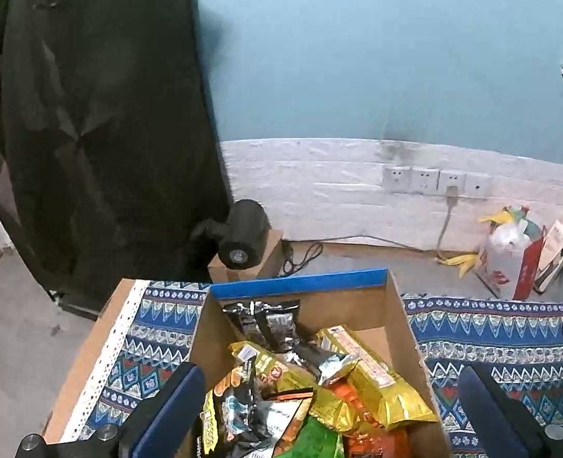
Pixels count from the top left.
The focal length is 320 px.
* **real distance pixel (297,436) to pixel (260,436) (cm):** 4
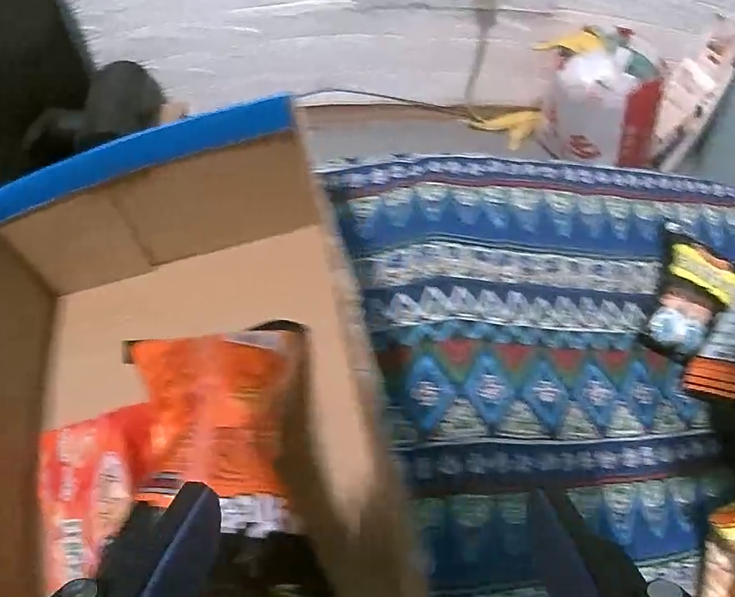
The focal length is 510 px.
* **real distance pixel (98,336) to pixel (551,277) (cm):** 31
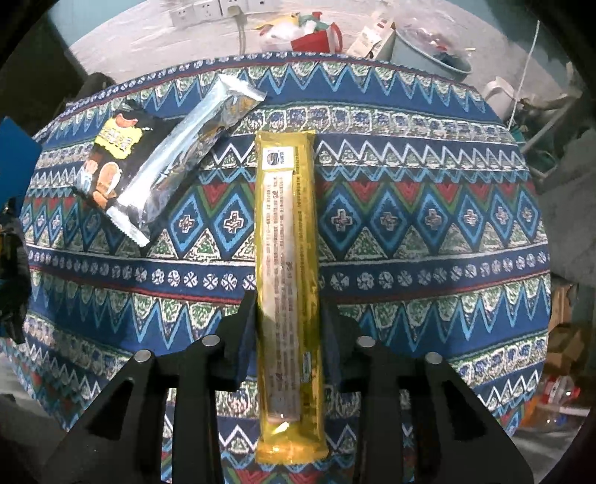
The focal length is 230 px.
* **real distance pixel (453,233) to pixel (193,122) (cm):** 21
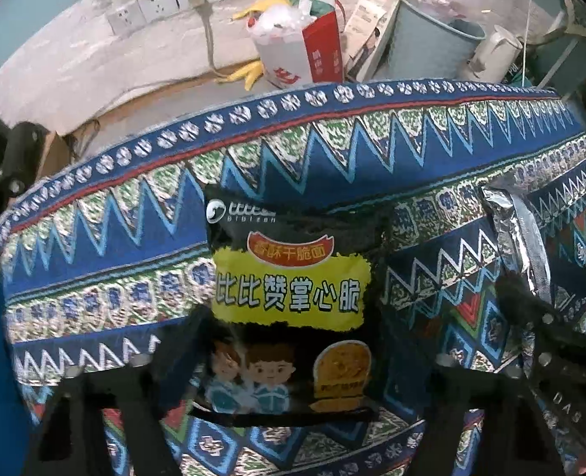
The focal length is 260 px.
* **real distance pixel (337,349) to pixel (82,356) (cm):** 14
